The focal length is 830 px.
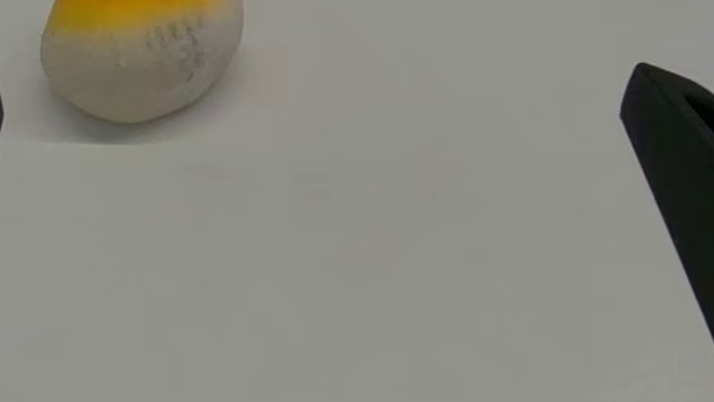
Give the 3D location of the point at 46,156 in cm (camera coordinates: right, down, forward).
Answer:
(-9.3, -1.3, 23.7)

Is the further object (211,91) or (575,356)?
(211,91)

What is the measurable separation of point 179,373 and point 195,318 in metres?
0.015

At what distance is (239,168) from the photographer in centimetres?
24.1

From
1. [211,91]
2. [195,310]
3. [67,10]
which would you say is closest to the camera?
[195,310]

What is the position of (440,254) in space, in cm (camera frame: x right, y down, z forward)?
(2.2, 1.4, 22.7)

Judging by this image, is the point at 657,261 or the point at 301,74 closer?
the point at 657,261

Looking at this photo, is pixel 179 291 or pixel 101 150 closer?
pixel 179 291

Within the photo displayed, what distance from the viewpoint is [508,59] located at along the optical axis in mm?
287

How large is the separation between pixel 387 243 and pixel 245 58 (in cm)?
9.0

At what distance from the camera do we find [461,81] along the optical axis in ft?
0.905

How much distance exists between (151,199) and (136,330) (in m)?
0.043

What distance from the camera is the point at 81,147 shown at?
24.1 centimetres

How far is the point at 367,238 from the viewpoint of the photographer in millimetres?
228

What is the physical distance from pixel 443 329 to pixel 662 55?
0.144 meters

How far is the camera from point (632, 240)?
0.773 ft

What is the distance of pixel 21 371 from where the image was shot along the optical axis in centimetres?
19.1

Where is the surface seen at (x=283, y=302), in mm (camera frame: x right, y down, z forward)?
(-19, 25, 211)

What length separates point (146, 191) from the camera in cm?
23.2

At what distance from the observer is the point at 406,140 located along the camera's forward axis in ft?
0.838

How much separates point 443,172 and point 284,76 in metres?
0.063

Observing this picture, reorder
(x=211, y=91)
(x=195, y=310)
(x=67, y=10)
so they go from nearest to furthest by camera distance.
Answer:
1. (x=195, y=310)
2. (x=67, y=10)
3. (x=211, y=91)

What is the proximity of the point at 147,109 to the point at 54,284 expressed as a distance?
63 millimetres
